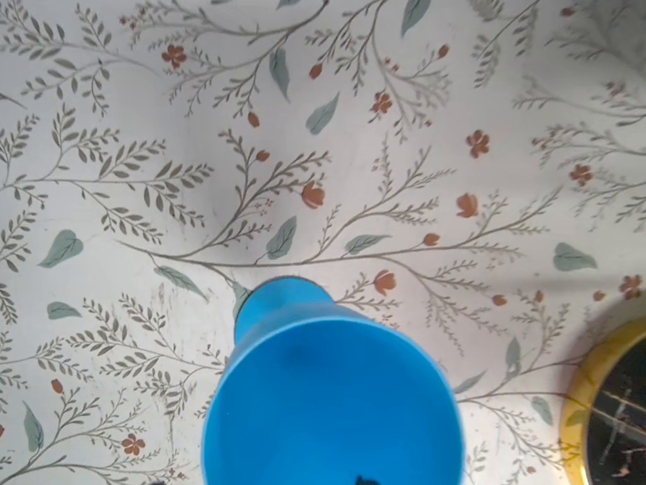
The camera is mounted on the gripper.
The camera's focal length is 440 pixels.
Along the camera's viewing axis, the point at (x=309, y=241) is 12.0in out.
From the lens, the point at (x=490, y=175) is about 12.7in away.
In this image, the depth of the point at (x=309, y=174) is roughly 11.9in.
